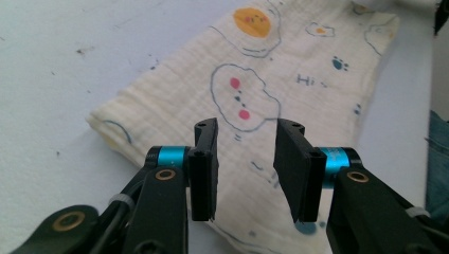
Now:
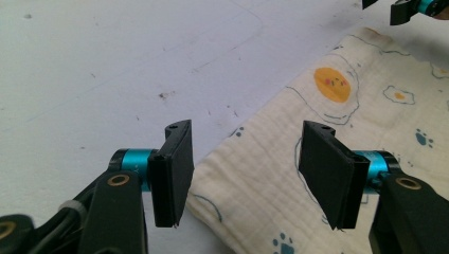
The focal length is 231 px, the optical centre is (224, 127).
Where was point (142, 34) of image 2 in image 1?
out of view
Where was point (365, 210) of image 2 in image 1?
hidden
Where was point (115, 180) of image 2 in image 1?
on the gripper
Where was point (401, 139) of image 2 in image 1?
[319, 65]
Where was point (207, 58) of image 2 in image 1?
[128, 15]
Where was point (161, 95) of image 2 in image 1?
[79, 51]
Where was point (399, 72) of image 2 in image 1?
[323, 11]
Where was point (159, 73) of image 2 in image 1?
[77, 32]
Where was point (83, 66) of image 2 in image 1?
out of view
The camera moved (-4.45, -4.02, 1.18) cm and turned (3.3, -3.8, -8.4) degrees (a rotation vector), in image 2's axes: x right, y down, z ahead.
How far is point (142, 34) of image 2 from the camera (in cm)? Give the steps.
Same point in image 1: out of view, so can't triangulate
Estimated depth ≈ 22.1 cm
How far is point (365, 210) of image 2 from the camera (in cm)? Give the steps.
Same point in image 1: hidden, so can't triangulate
Estimated depth ≈ 15.1 cm
